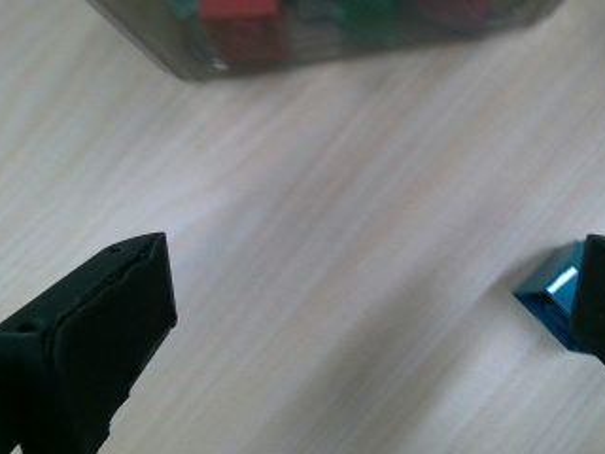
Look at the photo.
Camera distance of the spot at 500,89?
181 millimetres

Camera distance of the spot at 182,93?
206 millimetres

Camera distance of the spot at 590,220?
163 millimetres

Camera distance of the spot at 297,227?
182 millimetres

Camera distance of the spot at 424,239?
172 millimetres

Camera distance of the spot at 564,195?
166 millimetres

